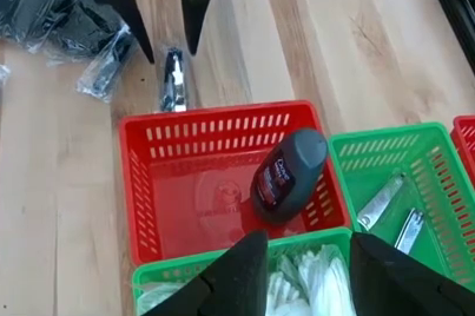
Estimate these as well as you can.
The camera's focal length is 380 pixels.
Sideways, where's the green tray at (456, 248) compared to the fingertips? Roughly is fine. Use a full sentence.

The arm's lateral step to align the jaws with the green tray at (456, 248) is 15 centimetres to the right.

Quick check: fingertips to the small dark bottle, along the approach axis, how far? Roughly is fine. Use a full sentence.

The approach depth from the fingertips to the small dark bottle is about 14 centimetres.

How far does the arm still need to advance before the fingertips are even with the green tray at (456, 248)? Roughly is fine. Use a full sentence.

Along the gripper's pointing direction, the green tray at (456, 248) lies ahead of the fingertips by 19 centimetres.

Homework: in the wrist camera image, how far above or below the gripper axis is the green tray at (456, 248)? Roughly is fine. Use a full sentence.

From the hand camera's perspective, the green tray at (456, 248) is offset from the gripper centerline by 12 centimetres down.

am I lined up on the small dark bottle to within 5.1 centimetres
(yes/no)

Yes.

